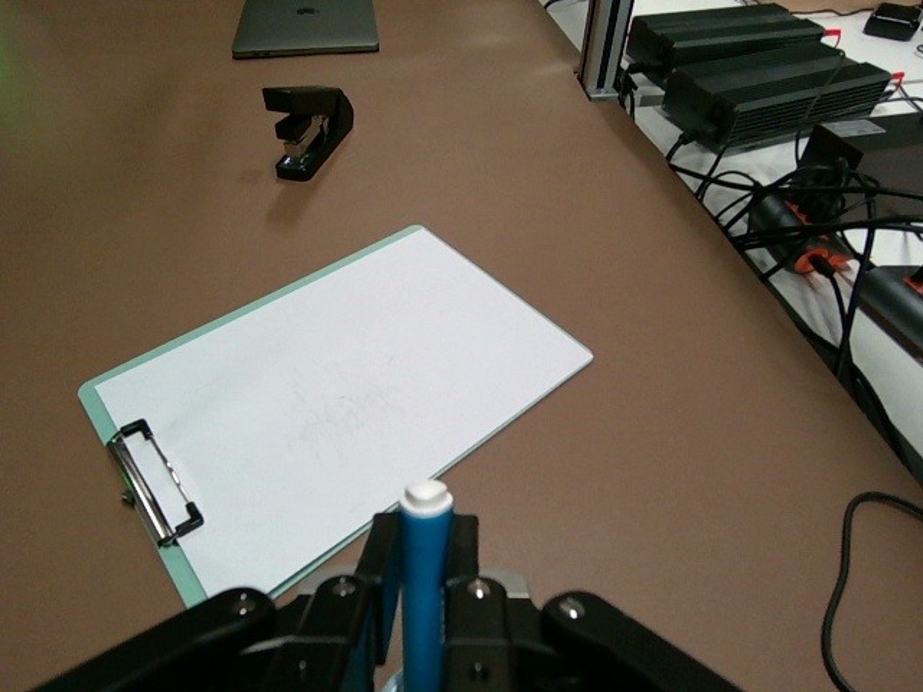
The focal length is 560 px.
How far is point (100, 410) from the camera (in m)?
0.384
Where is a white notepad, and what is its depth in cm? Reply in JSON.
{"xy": [341, 389], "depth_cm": 39.8}
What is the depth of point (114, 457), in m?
0.357
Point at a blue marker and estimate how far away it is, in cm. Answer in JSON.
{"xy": [427, 500], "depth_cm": 14.6}
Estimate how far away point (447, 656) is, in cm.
9.1
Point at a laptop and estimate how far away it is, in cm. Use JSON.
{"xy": [274, 28], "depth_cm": 85.5}
